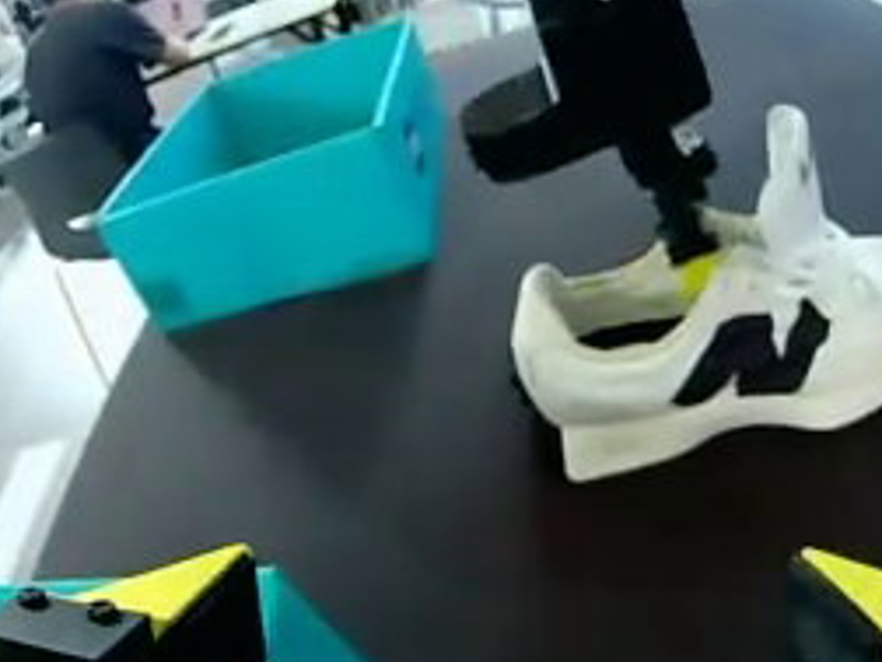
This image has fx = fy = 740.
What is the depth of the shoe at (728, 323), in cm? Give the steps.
Physical size ≈ 20.5 cm
Edge pixels: (562, 434), (857, 238)
Size in the image = √((857 − 562)² + (434 − 238)²) = 354 px
Distance = focal length × physical size ÷ size in the image = 740 × 20.5 ÷ 354 = 42.9 cm
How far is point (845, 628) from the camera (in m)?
0.081
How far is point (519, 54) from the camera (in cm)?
107.3
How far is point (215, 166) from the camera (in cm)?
89.1
